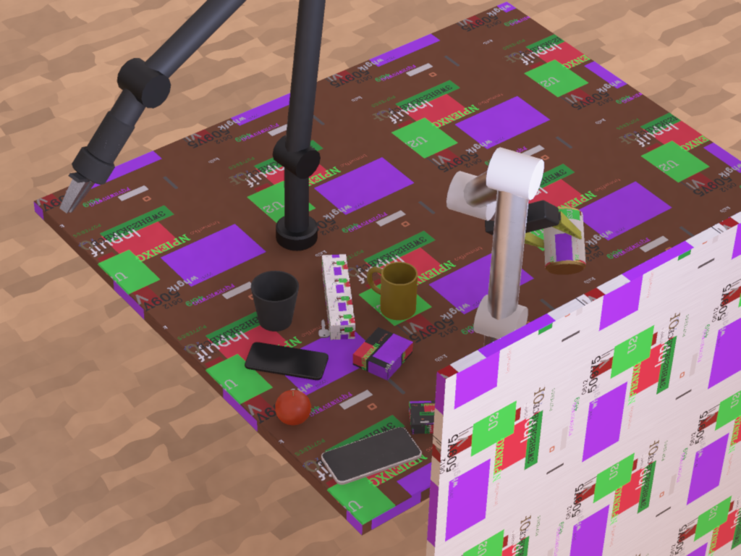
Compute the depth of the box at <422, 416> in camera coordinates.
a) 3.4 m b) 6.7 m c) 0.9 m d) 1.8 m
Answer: a
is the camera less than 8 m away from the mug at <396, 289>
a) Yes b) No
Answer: a
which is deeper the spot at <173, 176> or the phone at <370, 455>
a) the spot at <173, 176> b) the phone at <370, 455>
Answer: a
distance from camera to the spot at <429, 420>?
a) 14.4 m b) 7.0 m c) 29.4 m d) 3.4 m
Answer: d
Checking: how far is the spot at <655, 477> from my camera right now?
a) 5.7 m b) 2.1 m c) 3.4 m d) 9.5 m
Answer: c
